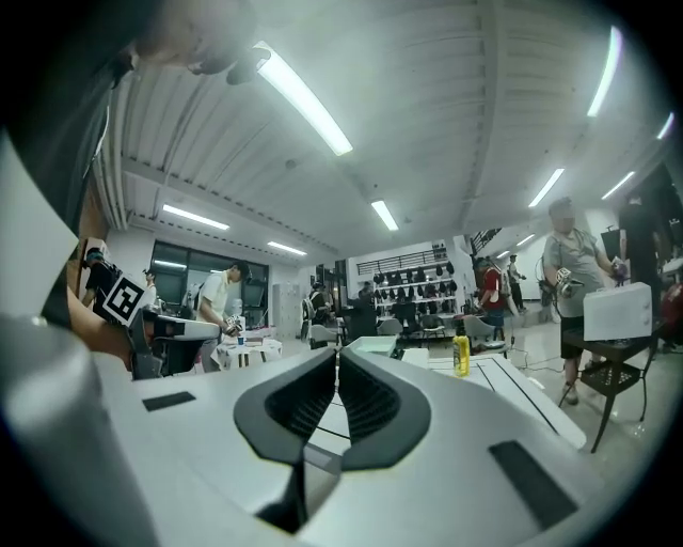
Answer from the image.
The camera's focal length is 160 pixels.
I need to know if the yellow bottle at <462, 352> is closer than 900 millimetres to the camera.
Yep
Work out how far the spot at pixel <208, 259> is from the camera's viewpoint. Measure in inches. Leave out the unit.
146.4
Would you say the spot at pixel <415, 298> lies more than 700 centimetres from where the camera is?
Nope
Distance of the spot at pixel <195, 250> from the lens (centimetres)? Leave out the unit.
341.9
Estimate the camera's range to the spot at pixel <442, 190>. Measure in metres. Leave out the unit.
2.428
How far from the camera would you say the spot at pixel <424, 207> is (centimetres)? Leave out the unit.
298.7
